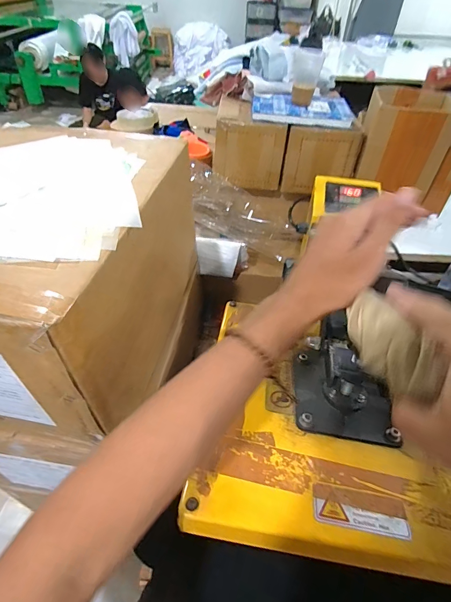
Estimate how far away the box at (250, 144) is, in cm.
81.2
